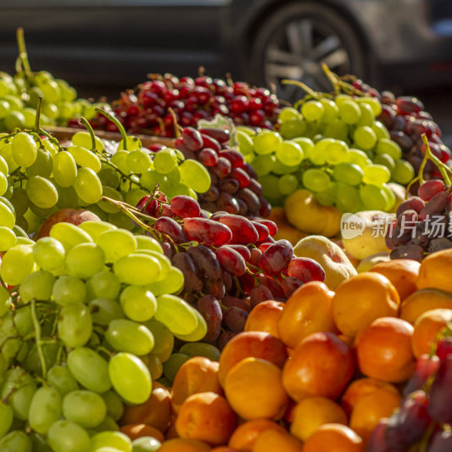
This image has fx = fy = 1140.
For my lab report, what is the width of the green grape at (130, 377)? Tell me briefly. To grasp the green grape at (130, 377), the gripper must open about 24 millimetres.
real length of the green grape at (130, 377)? Tell me briefly. The overall length of the green grape at (130, 377) works out to 34 millimetres.
How wide must the gripper open to fit around the grape stem at (38, 338)? Tell me briefly. The real width of the grape stem at (38, 338) is roughly 3 millimetres.
